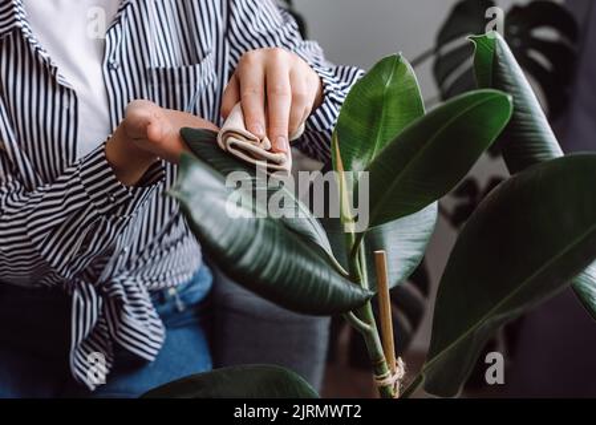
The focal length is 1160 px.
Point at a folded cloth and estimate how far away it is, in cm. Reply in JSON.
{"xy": [254, 144], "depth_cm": 125.5}
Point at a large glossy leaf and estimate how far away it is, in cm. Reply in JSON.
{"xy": [260, 247], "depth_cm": 103.3}
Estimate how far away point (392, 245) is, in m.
1.341
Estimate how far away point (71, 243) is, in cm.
169.1
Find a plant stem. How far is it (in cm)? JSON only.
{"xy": [368, 318], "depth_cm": 124.6}
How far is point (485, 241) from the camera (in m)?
1.168
